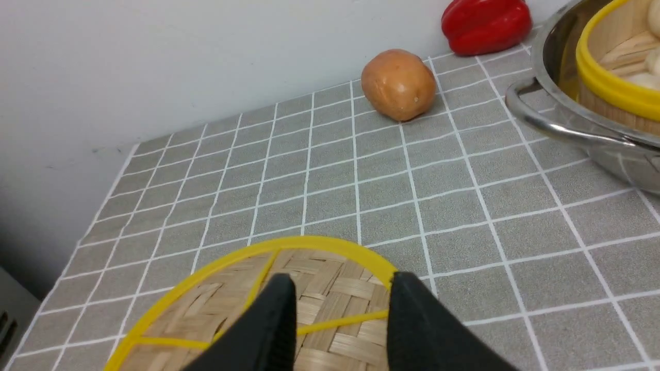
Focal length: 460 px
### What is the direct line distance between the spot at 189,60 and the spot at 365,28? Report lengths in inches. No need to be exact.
Approx. 8in.

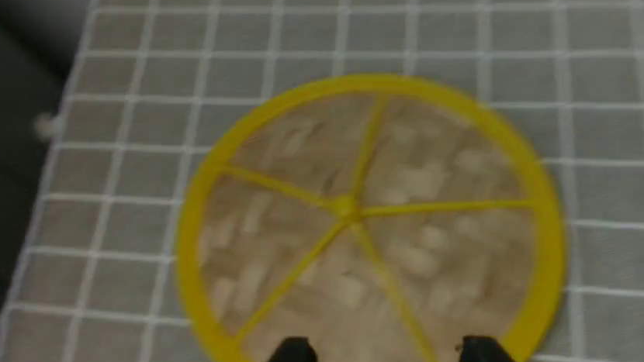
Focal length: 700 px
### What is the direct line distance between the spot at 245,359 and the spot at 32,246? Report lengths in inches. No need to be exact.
Approx. 6in.

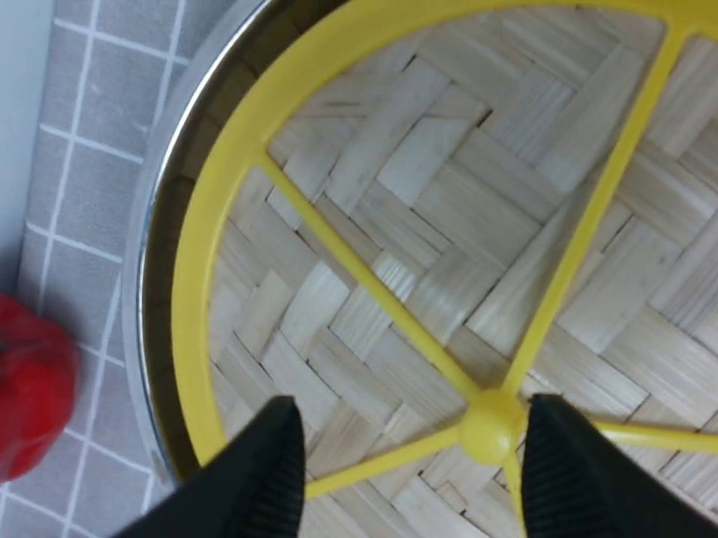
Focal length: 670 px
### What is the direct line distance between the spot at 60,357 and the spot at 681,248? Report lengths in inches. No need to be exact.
Approx. 9in.

